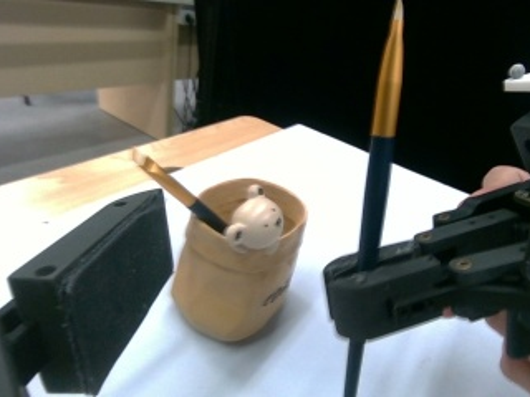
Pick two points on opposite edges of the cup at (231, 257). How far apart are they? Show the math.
Real size ~ 6.9 cm
Opposite edges: (185, 245), (292, 273)
Size in the image = sqrt((292 - 185)**2 + (273 - 245)**2) = 111 px
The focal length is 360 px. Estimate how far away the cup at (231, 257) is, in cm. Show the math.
Distance = focal length * real size / size in the image = 360 * 6.9 / 111 = 22.4 cm
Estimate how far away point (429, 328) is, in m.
0.28
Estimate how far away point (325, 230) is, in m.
0.36
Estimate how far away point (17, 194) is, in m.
0.34
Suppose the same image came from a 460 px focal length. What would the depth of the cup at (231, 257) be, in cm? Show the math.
Distance = focal length * real size / size in the image = 460 * 6.9 / 111 = 28.6 cm
